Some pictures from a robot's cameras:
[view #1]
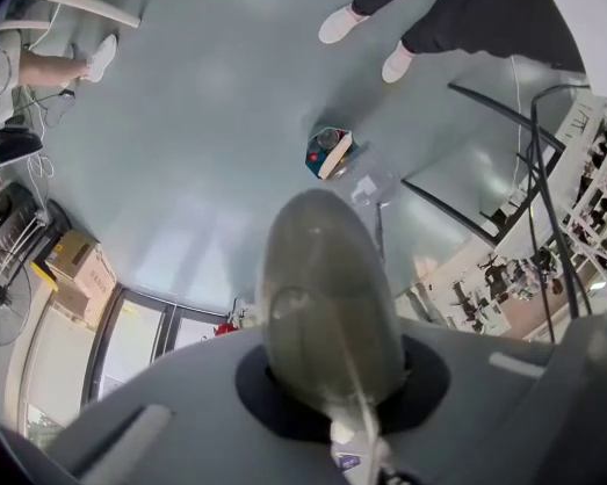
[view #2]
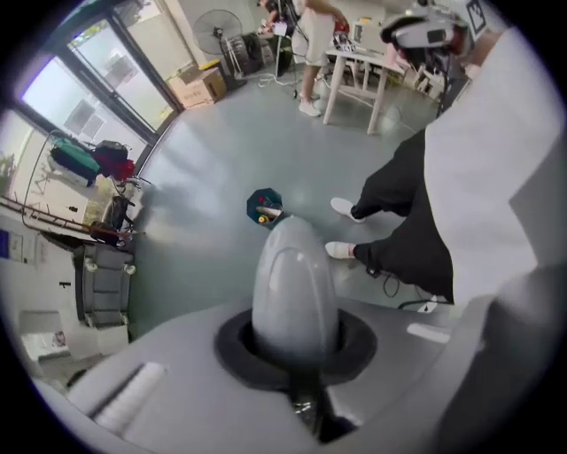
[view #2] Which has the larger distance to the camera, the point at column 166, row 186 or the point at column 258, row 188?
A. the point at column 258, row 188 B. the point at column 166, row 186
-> B
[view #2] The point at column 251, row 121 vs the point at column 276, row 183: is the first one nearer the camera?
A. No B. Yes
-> A
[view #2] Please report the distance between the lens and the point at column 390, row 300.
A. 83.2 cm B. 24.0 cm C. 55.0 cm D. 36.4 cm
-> A
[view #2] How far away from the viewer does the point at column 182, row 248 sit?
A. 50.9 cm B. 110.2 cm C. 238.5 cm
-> B
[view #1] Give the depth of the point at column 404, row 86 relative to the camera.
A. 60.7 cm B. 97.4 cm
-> A
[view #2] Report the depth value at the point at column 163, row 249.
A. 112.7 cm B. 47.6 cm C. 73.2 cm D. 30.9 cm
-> A
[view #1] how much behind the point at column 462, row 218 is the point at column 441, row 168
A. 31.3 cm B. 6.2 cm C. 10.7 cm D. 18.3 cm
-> A
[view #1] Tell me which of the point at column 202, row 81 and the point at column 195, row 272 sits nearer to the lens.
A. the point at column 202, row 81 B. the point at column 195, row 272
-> A
